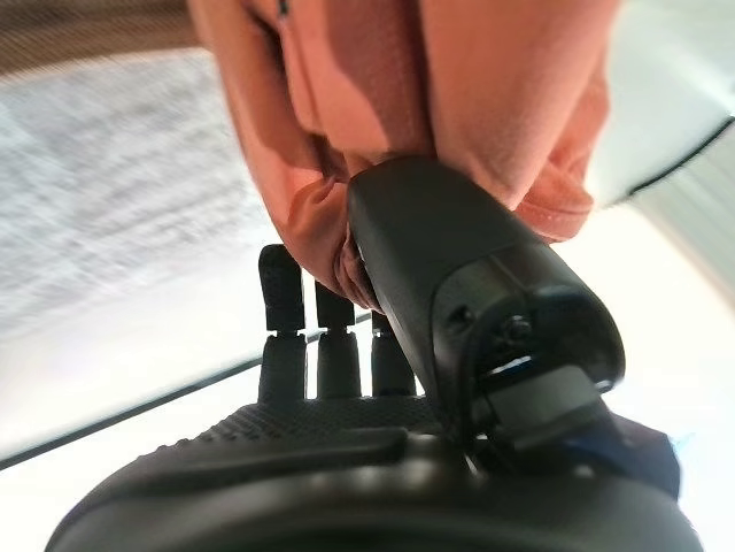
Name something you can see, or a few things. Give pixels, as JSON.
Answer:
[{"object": "red garment", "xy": [459, 82]}]

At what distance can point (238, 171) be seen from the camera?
3.628 ft
